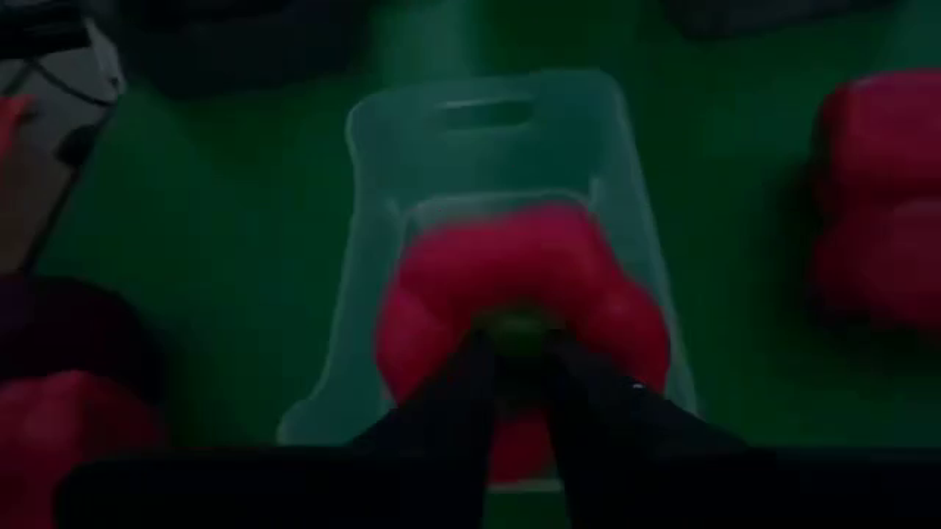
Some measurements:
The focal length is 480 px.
[INFO] the bin at column 493, row 147 separation from fingertips: 19 centimetres
[INFO] depth of the pepper at column 513, row 287: 11 centimetres
[INFO] TCP vertical move in camera frame for the pepper at column 513, row 287: Up
